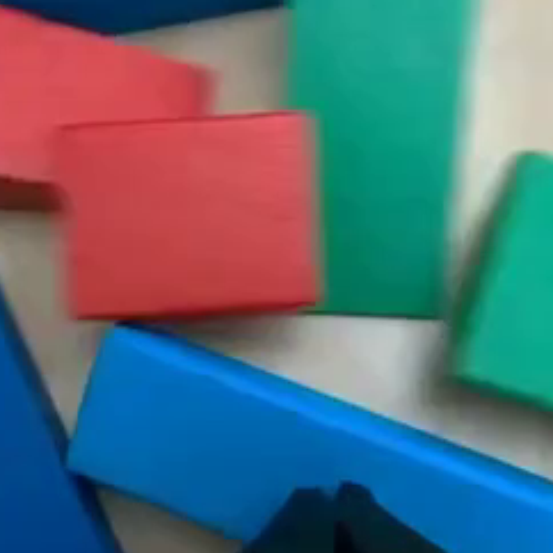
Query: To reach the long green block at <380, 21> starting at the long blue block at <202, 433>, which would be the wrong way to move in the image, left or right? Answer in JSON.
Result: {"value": "left"}
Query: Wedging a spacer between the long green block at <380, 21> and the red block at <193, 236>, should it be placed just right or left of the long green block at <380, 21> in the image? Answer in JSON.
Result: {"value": "left"}
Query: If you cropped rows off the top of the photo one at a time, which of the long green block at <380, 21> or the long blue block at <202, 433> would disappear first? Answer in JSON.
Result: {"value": "the long green block"}
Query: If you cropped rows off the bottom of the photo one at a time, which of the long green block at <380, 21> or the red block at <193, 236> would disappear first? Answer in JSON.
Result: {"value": "the red block"}
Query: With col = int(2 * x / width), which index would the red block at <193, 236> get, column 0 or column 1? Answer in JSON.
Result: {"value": "column 0"}
